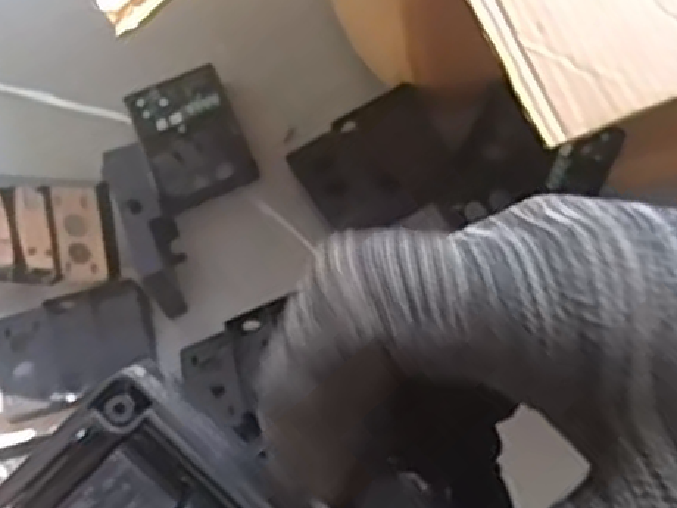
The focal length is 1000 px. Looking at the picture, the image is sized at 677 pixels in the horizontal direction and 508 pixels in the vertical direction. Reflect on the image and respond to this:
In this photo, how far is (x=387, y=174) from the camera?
815 mm

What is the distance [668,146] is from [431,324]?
70.4cm

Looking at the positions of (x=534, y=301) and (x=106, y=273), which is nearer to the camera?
(x=534, y=301)

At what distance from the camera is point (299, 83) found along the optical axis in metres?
0.997

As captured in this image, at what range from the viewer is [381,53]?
0.858 m

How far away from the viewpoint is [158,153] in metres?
0.907

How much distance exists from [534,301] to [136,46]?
90.0cm

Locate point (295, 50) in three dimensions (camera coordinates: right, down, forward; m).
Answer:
(-0.044, -0.208, 1.034)

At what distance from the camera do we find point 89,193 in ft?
2.731

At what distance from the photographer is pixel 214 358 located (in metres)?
0.814

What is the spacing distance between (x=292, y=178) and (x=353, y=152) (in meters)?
0.075

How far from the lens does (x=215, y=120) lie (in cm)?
90.9

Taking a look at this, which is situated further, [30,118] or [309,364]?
[30,118]

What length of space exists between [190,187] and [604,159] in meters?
0.360

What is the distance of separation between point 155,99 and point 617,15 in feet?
1.626

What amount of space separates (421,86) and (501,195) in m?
0.122

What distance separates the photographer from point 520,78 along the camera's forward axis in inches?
20.51

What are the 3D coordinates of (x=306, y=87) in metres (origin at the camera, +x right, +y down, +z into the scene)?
(-0.030, -0.162, 0.984)

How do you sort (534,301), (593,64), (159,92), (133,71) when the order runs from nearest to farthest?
(534,301), (593,64), (159,92), (133,71)

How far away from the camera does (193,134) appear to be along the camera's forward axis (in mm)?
909

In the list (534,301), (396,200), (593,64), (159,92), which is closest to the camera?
(534,301)

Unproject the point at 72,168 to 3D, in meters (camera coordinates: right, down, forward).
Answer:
(-0.231, -0.075, 0.910)
